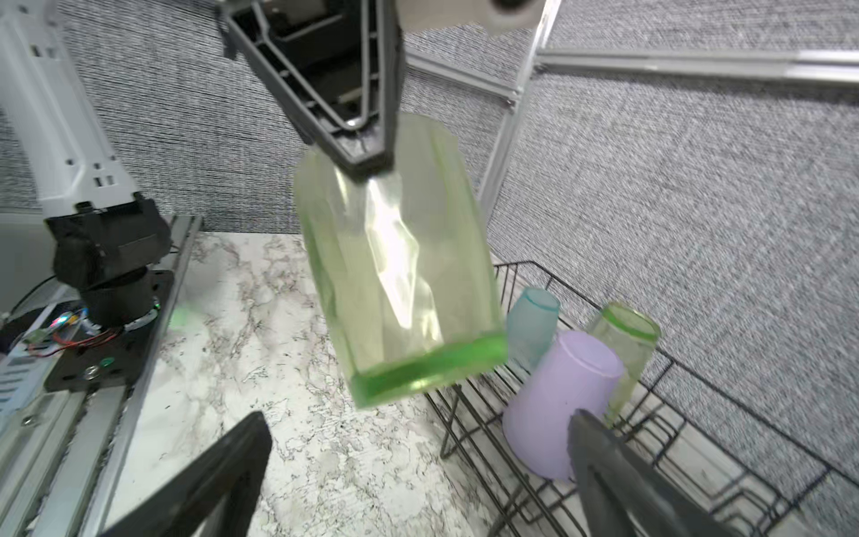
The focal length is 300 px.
How far to go forward till I'm level with the lilac cup at pixel (574, 379)? Use a full sentence.

The lilac cup at pixel (574, 379) lies ahead of the gripper tips, along the gripper axis, by 5.5 inches.

how much to nudge the hand left or right for the lilac cup at pixel (574, 379)
Use a full sentence.

The TCP must translate sideways to align with the lilac cup at pixel (574, 379), by 5.9 inches right.

Tell me the sideways distance I'd have to cover to line up with the textured light blue cup at pixel (532, 317). Use a full sentence.

The side-to-side move that centers the gripper on the textured light blue cup at pixel (532, 317) is 6.6 inches right.

How much farther forward along the gripper's pointing direction is the textured light blue cup at pixel (532, 317) than the fingertips? Use a full sentence.

The forward offset of the textured light blue cup at pixel (532, 317) from the gripper's fingertips along the tool axis is 11.1 inches.

